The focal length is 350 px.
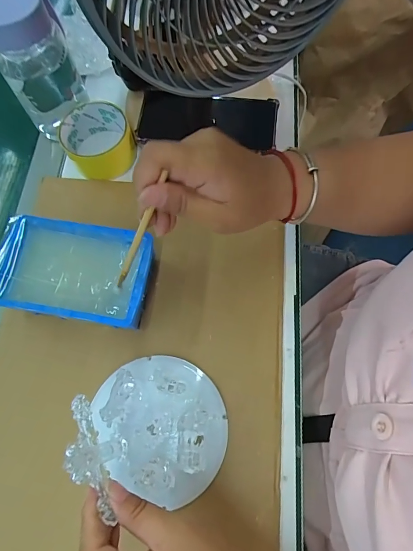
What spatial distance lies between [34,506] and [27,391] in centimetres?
13.3

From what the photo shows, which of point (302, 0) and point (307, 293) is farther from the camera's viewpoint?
point (307, 293)

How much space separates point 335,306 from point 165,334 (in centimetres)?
22.5

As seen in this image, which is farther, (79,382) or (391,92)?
(391,92)

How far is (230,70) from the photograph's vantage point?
0.292 meters

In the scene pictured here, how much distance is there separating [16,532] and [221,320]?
1.026 feet

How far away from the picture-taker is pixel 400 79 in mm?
813

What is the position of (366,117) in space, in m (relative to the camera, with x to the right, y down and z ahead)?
(0.406, -0.401, 0.876)

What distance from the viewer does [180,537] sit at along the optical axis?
217mm

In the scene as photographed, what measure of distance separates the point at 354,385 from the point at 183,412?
15.4cm

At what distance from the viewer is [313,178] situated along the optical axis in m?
0.278

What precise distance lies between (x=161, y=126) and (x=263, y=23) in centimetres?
19.5

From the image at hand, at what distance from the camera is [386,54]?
2.388ft

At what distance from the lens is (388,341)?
0.726 ft

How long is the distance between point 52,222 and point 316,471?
0.367 metres

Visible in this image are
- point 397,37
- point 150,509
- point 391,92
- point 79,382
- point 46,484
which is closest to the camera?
point 150,509

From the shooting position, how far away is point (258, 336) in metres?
0.349

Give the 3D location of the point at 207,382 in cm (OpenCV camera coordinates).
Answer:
(0.1, 10.4, 33.7)

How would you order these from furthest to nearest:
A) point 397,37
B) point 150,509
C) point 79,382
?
point 397,37, point 79,382, point 150,509

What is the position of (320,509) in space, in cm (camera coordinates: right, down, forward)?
(11.1, 22.8, 33.6)

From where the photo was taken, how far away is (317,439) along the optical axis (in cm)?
34.4

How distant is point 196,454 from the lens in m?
0.306

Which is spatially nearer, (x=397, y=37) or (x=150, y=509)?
(x=150, y=509)
